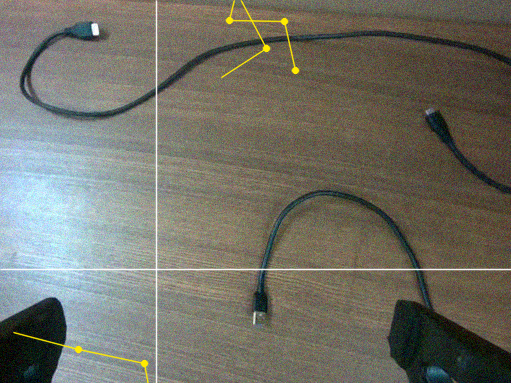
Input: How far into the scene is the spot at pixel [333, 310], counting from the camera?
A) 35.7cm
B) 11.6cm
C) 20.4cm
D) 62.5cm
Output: A
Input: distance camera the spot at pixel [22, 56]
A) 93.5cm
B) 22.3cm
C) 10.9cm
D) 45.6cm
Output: D
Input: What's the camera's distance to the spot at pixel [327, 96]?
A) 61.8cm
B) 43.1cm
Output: B
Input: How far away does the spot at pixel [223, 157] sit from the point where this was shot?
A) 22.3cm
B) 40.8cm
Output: B
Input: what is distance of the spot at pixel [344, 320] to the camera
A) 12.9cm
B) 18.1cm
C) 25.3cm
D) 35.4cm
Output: D
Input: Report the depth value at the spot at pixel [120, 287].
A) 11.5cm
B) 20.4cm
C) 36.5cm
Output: C
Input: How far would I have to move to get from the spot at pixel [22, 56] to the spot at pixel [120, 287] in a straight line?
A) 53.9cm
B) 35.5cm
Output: B
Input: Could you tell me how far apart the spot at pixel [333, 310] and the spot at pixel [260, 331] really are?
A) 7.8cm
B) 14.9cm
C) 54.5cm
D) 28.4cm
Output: A
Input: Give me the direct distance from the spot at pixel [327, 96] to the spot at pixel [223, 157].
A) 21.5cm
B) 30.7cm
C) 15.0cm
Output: C
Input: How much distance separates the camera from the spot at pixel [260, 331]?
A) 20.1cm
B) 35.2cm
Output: B
